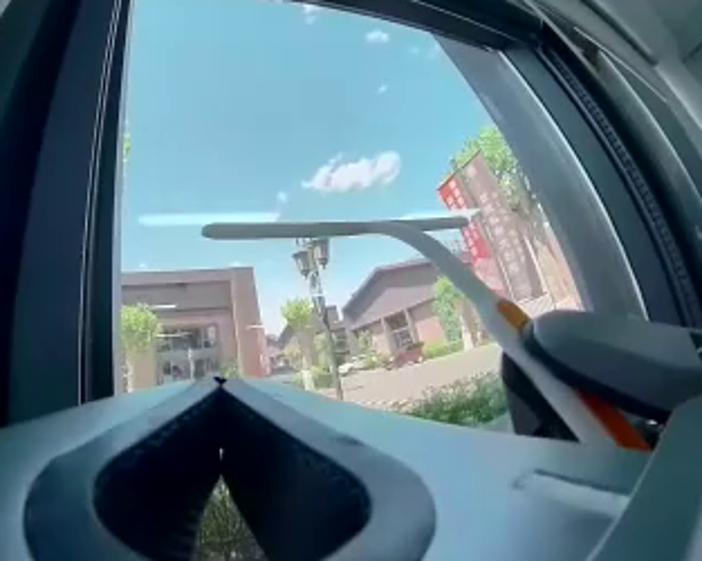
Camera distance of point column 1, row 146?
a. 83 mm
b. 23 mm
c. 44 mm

a

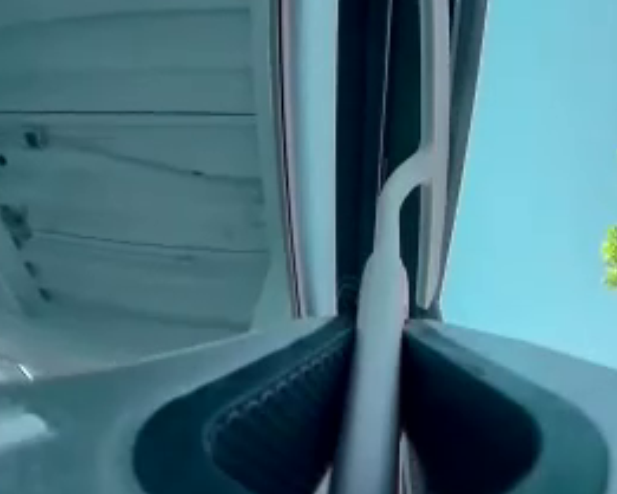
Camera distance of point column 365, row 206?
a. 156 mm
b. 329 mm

b

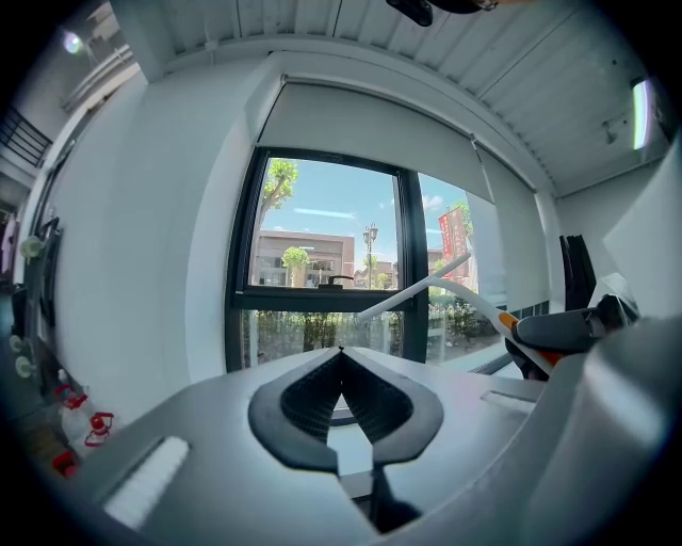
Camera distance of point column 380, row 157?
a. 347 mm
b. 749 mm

b

